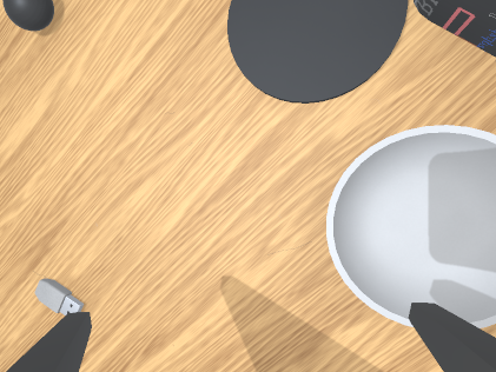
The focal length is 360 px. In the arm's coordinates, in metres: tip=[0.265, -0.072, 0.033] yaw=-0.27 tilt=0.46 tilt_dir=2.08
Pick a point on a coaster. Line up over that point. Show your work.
Coaster: pixel (317, 13)
Where the gripper would land: (280, 259)
Error right in the picture ~ 0.020 m
Error up in the picture ~ 0.125 m
Picture right, in the arm's axes = (cos(yaw), sin(yaw)) = (cos(-0.27), sin(-0.27)) = (0.964, -0.267)
Picture up, in the arm's axes = (-sin(yaw), cos(yaw)) = (0.267, 0.964)
Move = error right * picture right + error up * picture up = 0.020 * (0.964, -0.267) + 0.125 * (0.267, 0.964) = (0.053, 0.115) m
Goal = tip + move = (0.265, -0.072) + (0.053, 0.115) = (0.318, 0.043) m
Length of the move = sqrt(0.053**2 + 0.115**2) = 0.127 m
Already lined up (within 0.02 m)? 0.127 >= 0.02, so no
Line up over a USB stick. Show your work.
USB stick: pixel (57, 297)
Where the gripper would land: (280, 259)
Error right in the picture ~ -0.140 m
Error up in the picture ~ -0.029 m
Picture right, in the arm's axes = (cos(yaw), sin(yaw)) = (cos(-0.27), sin(-0.27)) = (0.964, -0.267)
Picture up, in the arm's axes = (-sin(yaw), cos(yaw)) = (0.267, 0.964)
Move = error right * picture right + error up * picture up = -0.140 * (0.964, -0.267) + (-0.029) * (0.267, 0.964) = (-0.143, 0.009) m
Goal = tip + move = (0.265, -0.072) + (-0.143, 0.009) = (0.122, -0.063) m
Length of the move = sqrt((-0.143)**2 + 0.009**2) = 0.143 m
Already lined up (within 0.02 m)? 0.143 >= 0.02, so no
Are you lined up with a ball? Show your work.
Ball: pixel (28, 5)
Where the gripper would land: (280, 259)
Error right in the picture ~ -0.140 m
Error up in the picture ~ 0.149 m
Picture right, in the arm's axes = (cos(yaw), sin(yaw)) = (cos(-0.27), sin(-0.27)) = (0.964, -0.267)
Picture up, in the arm's axes = (-sin(yaw), cos(yaw)) = (0.267, 0.964)
Move = error right * picture right + error up * picture up = -0.140 * (0.964, -0.267) + 0.149 * (0.267, 0.964) = (-0.095, 0.181) m
Goal = tip + move = (0.265, -0.072) + (-0.095, 0.181) = (0.170, 0.109) m
Length of the move = sqrt((-0.095)**2 + 0.181**2) = 0.204 m
Lined up (within 0.02 m)? 0.204 >= 0.02, so no
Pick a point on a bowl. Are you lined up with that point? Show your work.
Bowl: pixel (447, 225)
Where the gripper would land: (280, 259)
Error right in the picture ~ 0.076 m
Error up in the picture ~ 0.020 m
Picture right, in the arm's axes = (cos(yaw), sin(yaw)) = (cos(-0.27), sin(-0.27)) = (0.964, -0.267)
Picture up, in the arm's axes = (-sin(yaw), cos(yaw)) = (0.267, 0.964)
Move = error right * picture right + error up * picture up = 0.076 * (0.964, -0.267) + 0.020 * (0.267, 0.964) = (0.079, -0.001) m
Goal = tip + move = (0.265, -0.072) + (0.079, -0.001) = (0.344, -0.073) m
Length of the move = sqrt(0.079**2 + (-0.001)**2) = 0.079 m
Lined up (within 0.02 m)? 0.079 >= 0.02, so no
